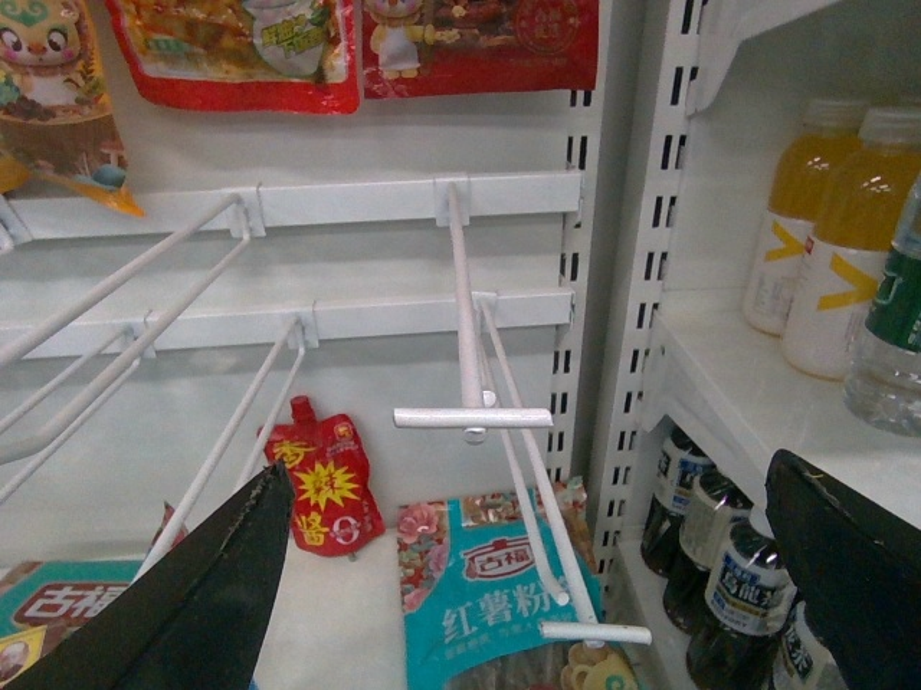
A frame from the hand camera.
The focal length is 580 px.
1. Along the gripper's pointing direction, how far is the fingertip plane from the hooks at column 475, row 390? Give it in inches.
2
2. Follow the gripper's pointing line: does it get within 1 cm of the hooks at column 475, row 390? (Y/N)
N.
